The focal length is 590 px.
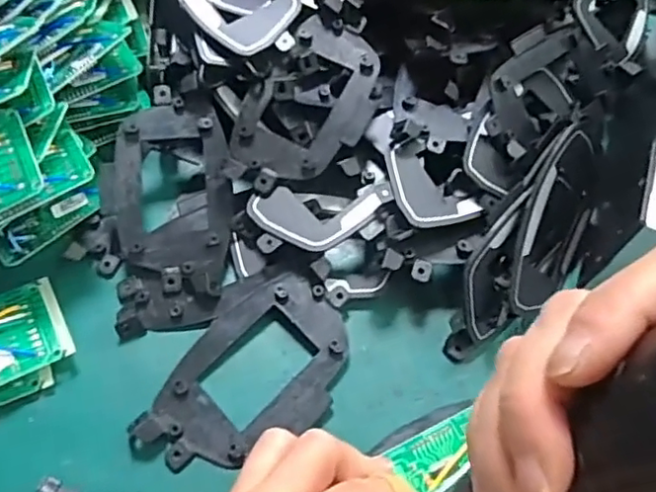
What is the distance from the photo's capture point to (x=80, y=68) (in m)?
0.316

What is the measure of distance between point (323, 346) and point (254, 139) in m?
0.119

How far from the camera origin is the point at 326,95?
33.6 cm

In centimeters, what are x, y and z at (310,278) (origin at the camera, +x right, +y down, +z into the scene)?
(-0.9, 1.6, 32.2)

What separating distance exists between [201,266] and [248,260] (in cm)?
2.6

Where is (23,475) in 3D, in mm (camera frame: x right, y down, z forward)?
(-138, 103, 283)

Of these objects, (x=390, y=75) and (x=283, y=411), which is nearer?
(x=283, y=411)

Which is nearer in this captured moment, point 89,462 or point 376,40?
point 89,462

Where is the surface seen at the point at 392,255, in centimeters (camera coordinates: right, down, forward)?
(3.3, 0.4, 30.7)

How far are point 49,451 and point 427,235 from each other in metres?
0.211

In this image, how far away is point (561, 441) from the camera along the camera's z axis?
0.460ft

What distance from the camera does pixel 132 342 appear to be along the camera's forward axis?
1.031 ft

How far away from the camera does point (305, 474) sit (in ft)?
0.782

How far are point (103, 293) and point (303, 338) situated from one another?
0.366 feet

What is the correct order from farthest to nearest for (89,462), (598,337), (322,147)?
(322,147), (89,462), (598,337)

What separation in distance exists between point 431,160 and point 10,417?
24.7 centimetres

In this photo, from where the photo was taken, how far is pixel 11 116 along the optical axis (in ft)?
0.920

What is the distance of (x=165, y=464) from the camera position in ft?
0.947

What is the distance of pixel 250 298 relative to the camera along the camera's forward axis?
320mm

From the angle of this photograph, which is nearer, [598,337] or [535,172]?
[598,337]

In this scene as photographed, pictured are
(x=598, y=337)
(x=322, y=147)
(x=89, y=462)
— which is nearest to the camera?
(x=598, y=337)

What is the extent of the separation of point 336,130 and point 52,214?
16.9cm

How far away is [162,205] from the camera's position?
0.354m
